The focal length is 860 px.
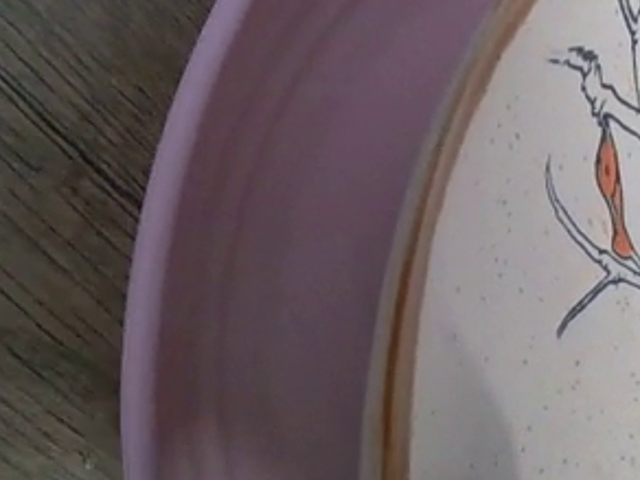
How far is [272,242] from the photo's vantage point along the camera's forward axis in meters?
0.138

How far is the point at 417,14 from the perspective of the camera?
0.151m

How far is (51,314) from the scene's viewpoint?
124mm

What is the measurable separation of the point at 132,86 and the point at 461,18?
0.200 feet

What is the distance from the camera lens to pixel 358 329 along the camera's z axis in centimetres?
14.6

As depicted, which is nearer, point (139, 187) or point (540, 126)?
point (540, 126)

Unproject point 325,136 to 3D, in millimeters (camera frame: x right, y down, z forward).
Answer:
(1, -17, 143)

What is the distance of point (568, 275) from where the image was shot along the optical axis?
11.4 cm

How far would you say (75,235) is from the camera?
0.411ft

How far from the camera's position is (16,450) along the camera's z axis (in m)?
0.121

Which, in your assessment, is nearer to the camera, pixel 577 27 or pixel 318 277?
pixel 577 27

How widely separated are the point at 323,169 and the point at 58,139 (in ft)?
0.134

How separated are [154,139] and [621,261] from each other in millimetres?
71

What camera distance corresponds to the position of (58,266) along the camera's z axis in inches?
4.89

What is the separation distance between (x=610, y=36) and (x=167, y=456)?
0.286 feet

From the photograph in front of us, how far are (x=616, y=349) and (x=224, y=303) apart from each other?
59mm

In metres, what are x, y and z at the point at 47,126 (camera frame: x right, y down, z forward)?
(-0.037, -0.016, 0.124)

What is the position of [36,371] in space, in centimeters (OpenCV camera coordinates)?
(-3.8, 1.8, 12.3)

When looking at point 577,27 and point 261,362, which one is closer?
point 577,27

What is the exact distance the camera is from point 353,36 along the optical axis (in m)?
0.145
